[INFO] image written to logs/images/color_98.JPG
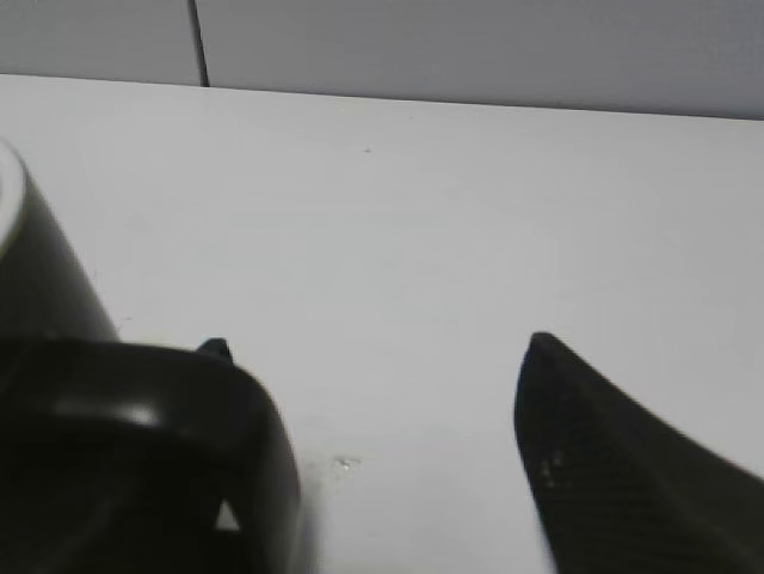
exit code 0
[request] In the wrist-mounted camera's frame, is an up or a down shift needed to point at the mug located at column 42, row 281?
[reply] Up.
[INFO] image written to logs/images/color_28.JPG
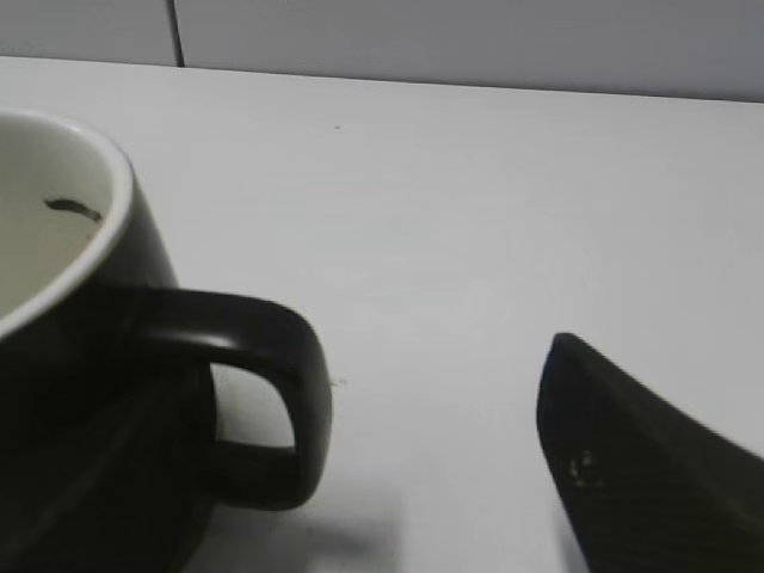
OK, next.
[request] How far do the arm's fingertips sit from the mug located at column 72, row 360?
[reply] Approx. 2.3 inches.
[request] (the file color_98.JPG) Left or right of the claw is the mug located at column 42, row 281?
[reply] Left.
